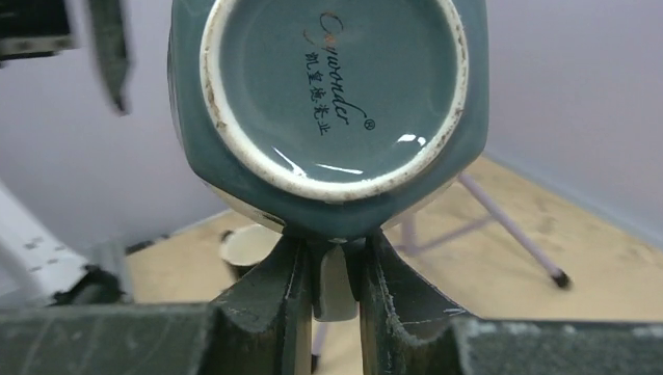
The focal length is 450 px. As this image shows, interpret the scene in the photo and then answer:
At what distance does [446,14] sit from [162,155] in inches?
33.44

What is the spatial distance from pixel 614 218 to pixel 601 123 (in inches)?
6.25

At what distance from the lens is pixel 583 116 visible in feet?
2.38

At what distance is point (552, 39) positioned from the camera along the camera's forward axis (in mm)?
719

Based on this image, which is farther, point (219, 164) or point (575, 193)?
point (575, 193)

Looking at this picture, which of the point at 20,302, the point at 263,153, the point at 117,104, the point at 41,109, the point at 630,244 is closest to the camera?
the point at 263,153

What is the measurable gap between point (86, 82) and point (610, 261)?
0.86 meters

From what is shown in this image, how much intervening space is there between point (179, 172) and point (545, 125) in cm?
69.5

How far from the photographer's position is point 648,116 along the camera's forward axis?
62.9 centimetres

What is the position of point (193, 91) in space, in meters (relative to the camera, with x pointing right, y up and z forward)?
(-0.025, 0.018, 0.083)

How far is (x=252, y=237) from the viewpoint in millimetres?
663

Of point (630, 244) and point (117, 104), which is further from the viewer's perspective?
point (630, 244)

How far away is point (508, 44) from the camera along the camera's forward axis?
0.80 m

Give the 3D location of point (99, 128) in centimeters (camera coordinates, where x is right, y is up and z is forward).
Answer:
(-40.1, 10.3, 78.2)

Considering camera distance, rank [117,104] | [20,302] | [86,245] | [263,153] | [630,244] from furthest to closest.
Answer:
1. [86,245]
2. [20,302]
3. [630,244]
4. [117,104]
5. [263,153]

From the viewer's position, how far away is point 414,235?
75.7 centimetres

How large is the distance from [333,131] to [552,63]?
2.535 feet

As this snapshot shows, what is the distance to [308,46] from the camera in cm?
8.5

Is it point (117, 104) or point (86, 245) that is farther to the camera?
point (86, 245)

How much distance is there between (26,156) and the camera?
2.454 ft

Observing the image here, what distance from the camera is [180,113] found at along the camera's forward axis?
8.6 centimetres

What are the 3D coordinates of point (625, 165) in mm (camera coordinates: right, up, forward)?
(459, 34, 688)

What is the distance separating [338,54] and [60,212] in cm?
88.1
